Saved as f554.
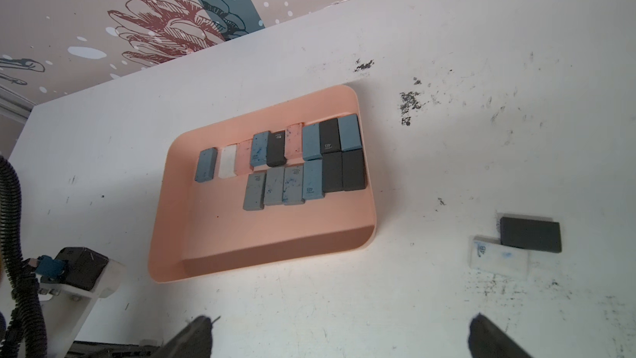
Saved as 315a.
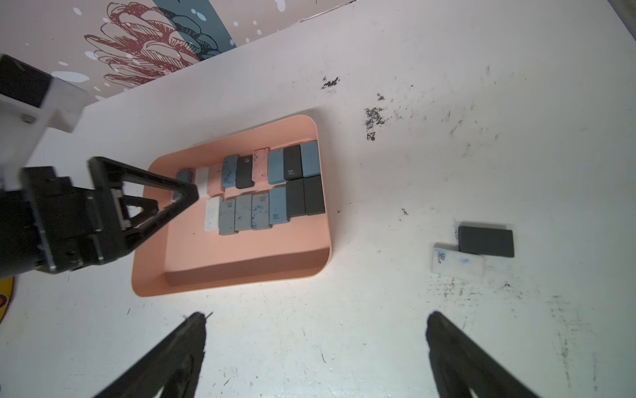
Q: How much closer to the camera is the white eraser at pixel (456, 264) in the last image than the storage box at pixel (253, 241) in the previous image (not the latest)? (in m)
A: 0.095 m
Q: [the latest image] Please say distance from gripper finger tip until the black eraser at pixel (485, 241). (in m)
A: ~0.211 m
